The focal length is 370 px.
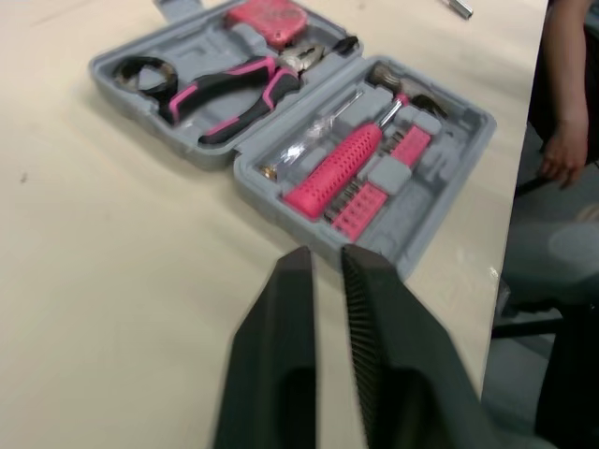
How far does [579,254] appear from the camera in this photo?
0.34 m

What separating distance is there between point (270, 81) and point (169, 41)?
8.6cm

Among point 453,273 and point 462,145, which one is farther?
point 462,145

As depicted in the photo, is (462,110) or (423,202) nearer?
(423,202)

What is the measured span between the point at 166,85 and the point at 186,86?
0.046ft

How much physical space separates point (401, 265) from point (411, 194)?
60 mm

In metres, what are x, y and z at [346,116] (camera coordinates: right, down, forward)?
(0.035, -0.077, 0.267)

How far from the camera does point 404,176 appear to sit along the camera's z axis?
237mm

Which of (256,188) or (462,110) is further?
(462,110)

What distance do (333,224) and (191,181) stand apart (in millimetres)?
92

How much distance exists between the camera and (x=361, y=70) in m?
0.30

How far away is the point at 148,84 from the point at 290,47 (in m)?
0.13

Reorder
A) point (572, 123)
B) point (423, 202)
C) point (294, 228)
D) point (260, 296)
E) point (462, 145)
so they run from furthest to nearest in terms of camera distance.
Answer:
point (572, 123), point (462, 145), point (423, 202), point (294, 228), point (260, 296)

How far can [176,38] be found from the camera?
0.926ft

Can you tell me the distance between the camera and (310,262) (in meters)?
0.09

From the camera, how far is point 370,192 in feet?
0.75

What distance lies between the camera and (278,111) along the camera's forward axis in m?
0.25

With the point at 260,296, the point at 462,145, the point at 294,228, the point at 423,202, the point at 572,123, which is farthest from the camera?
the point at 572,123

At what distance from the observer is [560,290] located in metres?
0.35

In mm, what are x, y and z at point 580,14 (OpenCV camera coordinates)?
(611, -449, 784)

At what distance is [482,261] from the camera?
0.774 feet

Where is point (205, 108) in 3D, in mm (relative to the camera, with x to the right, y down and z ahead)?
(-63, -77, 248)

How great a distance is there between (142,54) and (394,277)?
265 mm
